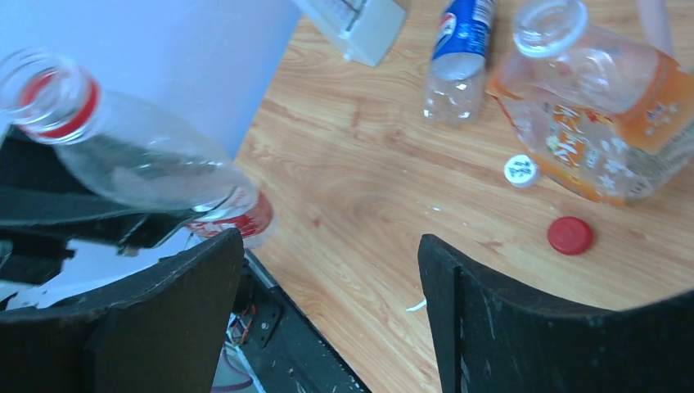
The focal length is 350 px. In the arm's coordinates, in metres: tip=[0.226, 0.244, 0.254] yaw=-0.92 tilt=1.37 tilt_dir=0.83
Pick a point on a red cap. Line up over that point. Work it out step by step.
Red cap: at (570, 232)
Going straight down, the gripper lands at: (519, 297)
Offset right in the picture ≈ 0.053 m
Offset up in the picture ≈ 0.045 m
Picture right, in the arm's axes = (cos(yaw), sin(yaw)) = (cos(-0.92), sin(-0.92)) = (0.606, -0.796)
Picture up, in the arm's axes = (-sin(yaw), cos(yaw)) = (0.796, 0.606)
Move = offset right · picture right + offset up · picture up = 0.053 · (0.606, -0.796) + 0.045 · (0.796, 0.606) = (0.068, -0.015) m
Target = tip + move = (0.226, 0.244) + (0.068, -0.015) = (0.294, 0.229) m
Distance to move = √(0.068² + (-0.015)²) = 0.070 m
Lined up before moving (within 0.02 m)? 0.070 ≥ 0.02, so no
